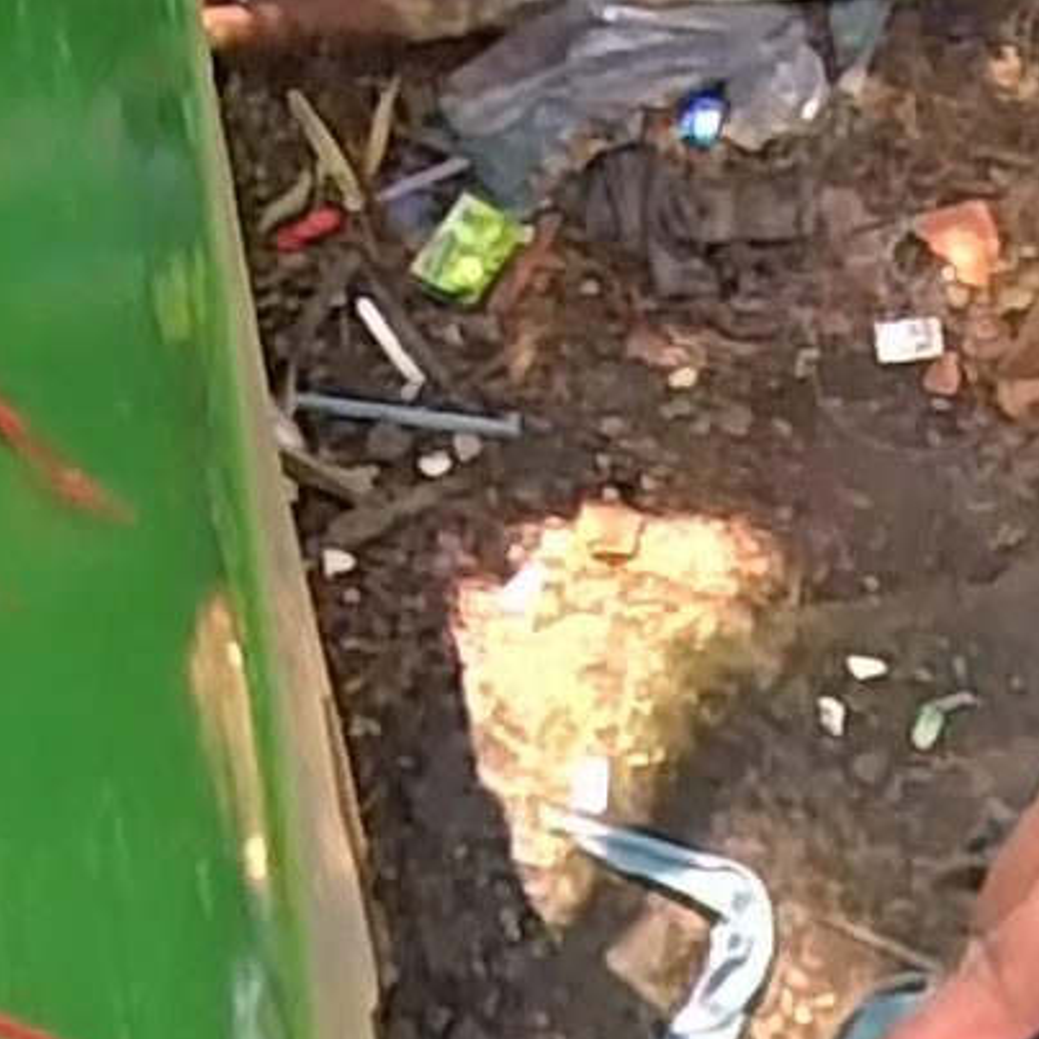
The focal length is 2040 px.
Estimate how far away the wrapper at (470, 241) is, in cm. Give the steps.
Endpoints: (500, 208), (434, 296)
Real size ≈ 8.6 cm
Apparent size = √((500 - 434)² + (296 - 208)²) = 110 px
Depth = focal length · real size / apparent size = 2040 · 8.6 / 110 = 159.5 cm
